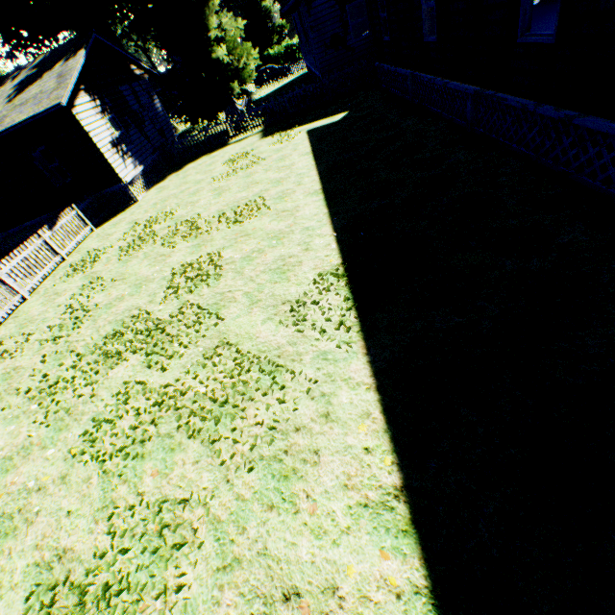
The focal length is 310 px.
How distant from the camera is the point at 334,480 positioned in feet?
10.7

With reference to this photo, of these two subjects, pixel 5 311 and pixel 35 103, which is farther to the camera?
pixel 35 103

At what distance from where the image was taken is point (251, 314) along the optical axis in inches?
228

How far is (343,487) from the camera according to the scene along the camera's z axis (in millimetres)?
3178

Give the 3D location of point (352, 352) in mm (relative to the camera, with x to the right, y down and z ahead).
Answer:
(637, 637, 4383)

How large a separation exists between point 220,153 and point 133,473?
692 inches

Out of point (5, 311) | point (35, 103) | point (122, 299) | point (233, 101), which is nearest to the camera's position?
point (122, 299)

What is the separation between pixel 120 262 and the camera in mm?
10148

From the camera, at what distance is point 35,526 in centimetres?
407

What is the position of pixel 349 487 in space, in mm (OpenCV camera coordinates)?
(430, 1852, 3160)

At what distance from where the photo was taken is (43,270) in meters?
11.4

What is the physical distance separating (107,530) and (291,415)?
8.17ft

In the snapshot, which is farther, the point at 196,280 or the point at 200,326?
the point at 196,280

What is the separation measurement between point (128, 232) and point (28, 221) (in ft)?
27.1

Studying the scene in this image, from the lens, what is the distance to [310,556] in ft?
9.36

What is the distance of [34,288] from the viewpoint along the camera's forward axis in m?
11.2

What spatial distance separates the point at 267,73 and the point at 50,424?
41447 mm

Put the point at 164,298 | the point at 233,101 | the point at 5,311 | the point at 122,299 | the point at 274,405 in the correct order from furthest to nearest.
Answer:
1. the point at 233,101
2. the point at 5,311
3. the point at 122,299
4. the point at 164,298
5. the point at 274,405

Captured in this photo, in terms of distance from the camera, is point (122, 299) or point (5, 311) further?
point (5, 311)

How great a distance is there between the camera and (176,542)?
10.6 ft

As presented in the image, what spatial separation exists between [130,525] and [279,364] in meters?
2.59

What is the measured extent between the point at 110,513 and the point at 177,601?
153cm

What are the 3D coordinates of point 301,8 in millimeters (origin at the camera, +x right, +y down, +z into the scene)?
(-373, -17887, 18375)
